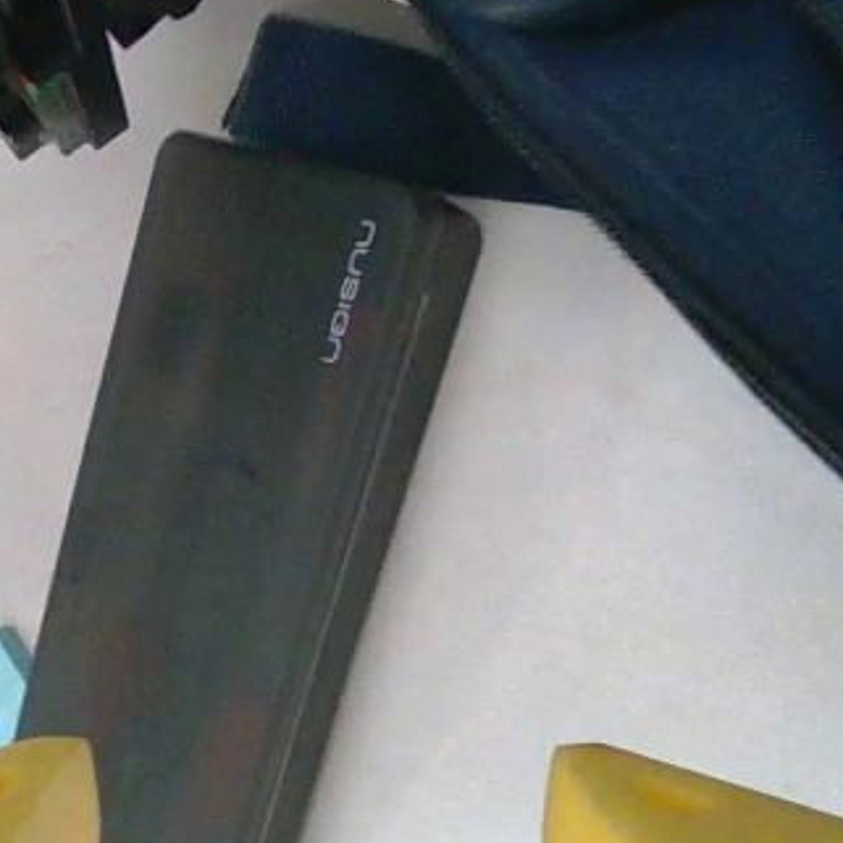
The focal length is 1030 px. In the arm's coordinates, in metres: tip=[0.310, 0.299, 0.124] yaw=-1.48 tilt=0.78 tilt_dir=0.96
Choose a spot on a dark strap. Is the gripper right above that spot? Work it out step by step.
Dark strap: pixel (353, 108)
Going straight down, the gripper lands at: (685, 623)
Error right in the image ≈ -0.062 m
Error up in the image ≈ 0.098 m
Image right, in the arm's axes = (cos(yaw), sin(yaw)) = (cos(-1.48), sin(-1.48)) = (0.091, -0.996)
Image up, in the arm's axes = (-sin(yaw), cos(yaw)) = (0.996, 0.091)
Move = error right × image right + error up × image up = -0.062 × (0.091, -0.996) + 0.098 × (0.996, 0.091) = (0.092, 0.071) m
Goal = tip + move = (0.310, 0.299) + (0.092, 0.071) = (0.402, 0.370) m
Distance to move = √(0.092² + 0.071²) = 0.116 m
Lined up (within 0.02 m)? 0.116 ≥ 0.02, so no
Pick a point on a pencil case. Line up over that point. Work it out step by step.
Pencil case: pixel (248, 607)
Going straight down, the gripper lands at: (685, 623)
Error right in the image ≈ -0.080 m
Error up in the image ≈ -0.003 m
Image right, in the arm's axes = (cos(yaw), sin(yaw)) = (cos(-1.48), sin(-1.48)) = (0.091, -0.996)
Image up, in the arm's axes = (-sin(yaw), cos(yaw)) = (0.996, 0.091)
Move = error right × image right + error up × image up = -0.080 × (0.091, -0.996) + (-0.003) × (0.996, 0.091) = (-0.010, 0.079) m
Goal = tip + move = (0.310, 0.299) + (-0.010, 0.079) = (0.300, 0.378) m
Distance to move = √((-0.010)² + 0.079²) = 0.080 m
Lined up before moving (within 0.02 m)? 0.080 ≥ 0.02, so no
